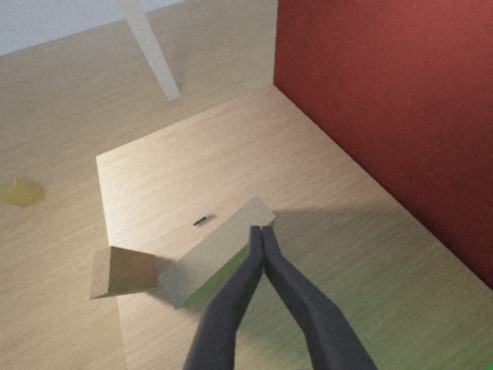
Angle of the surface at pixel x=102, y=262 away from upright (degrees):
90
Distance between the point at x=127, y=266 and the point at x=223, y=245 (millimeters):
198
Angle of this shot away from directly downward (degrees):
28
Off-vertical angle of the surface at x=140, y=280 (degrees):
0
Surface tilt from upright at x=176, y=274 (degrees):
90
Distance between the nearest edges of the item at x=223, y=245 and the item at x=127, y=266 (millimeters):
60
